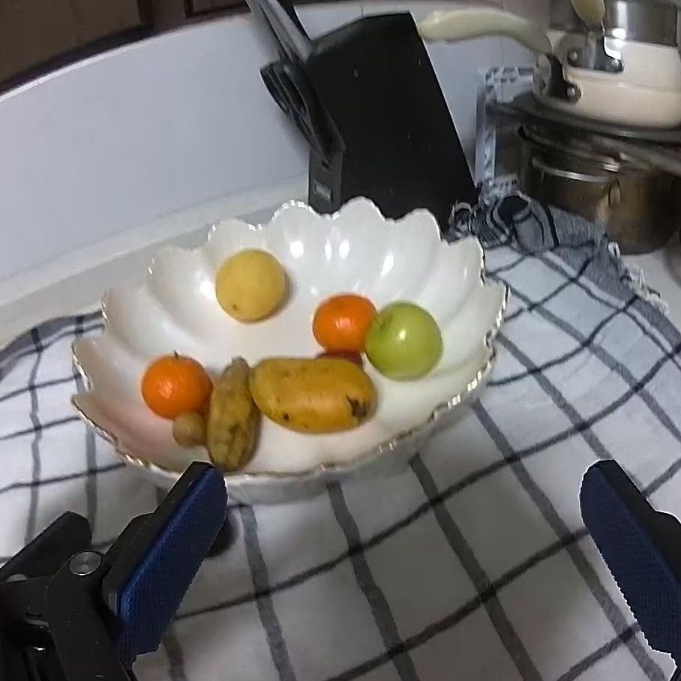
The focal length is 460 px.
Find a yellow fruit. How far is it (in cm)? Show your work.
Position in the image: (252, 283)
Edge pixels: (225, 310), (276, 259)
Apparent span = √((276 - 225)² + (310 - 259)²) = 72 px
Actual span ≈ 5.7 cm
Depth = focal length × actual span / apparent span = 460 × 5.7 / 72 = 36.4 cm
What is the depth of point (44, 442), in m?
0.273
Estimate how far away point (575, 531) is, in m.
0.219
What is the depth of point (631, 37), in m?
0.328
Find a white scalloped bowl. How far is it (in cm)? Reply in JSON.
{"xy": [373, 256], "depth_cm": 37.9}
